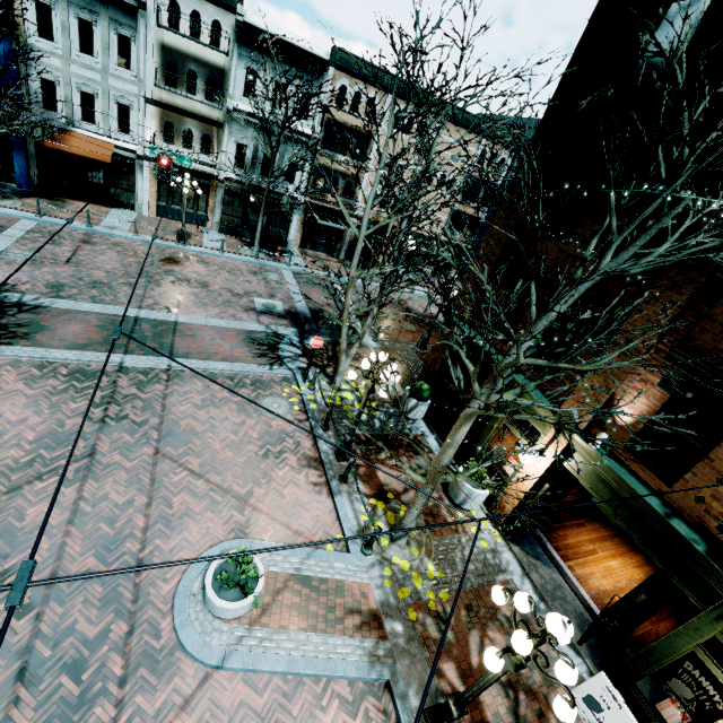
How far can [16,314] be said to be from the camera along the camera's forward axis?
11.5 meters

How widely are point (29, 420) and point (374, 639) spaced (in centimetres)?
918

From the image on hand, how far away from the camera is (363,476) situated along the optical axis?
10.3 m

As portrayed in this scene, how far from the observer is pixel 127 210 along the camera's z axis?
22047 mm

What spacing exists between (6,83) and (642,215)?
88.7ft

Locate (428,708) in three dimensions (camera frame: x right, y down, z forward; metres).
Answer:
(1.14, 5.91, 6.15)

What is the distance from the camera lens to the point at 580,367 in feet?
16.5

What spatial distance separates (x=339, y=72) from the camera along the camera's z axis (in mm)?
21672

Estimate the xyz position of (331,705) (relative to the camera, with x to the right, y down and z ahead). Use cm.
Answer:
(-50, 574, 603)

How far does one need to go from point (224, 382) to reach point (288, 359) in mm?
2895

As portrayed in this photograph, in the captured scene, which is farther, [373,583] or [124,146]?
[124,146]

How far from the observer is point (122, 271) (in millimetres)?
15930

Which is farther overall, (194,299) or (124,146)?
(124,146)

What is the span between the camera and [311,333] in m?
16.6

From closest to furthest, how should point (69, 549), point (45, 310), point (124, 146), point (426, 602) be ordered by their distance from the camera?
1. point (69, 549)
2. point (426, 602)
3. point (45, 310)
4. point (124, 146)

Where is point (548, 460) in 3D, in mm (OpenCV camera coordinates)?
(4578, 2420, 8852)

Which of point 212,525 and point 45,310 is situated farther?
point 45,310

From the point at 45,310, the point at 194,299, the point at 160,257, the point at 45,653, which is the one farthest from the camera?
the point at 160,257

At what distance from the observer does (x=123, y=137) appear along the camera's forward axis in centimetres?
2028

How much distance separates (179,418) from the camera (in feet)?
33.1

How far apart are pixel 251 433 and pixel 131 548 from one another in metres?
3.98

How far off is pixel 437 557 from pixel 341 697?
3585 mm

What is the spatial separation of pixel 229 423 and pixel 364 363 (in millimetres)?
4646
